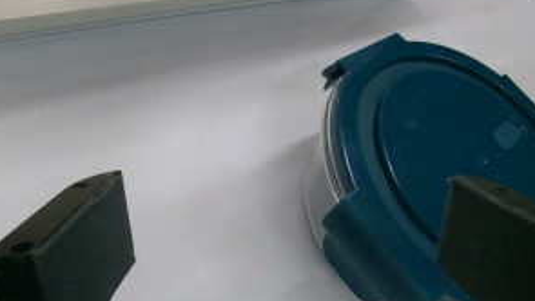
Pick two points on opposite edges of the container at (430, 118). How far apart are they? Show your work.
Real span: about 14.2 cm
Edges: (333, 265), (529, 98)
Apparent span = sqrt((529 - 333)^2 + (265 - 98)^2) = 257 px
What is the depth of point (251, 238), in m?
0.202
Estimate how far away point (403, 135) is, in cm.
17.0
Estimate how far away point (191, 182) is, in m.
0.205
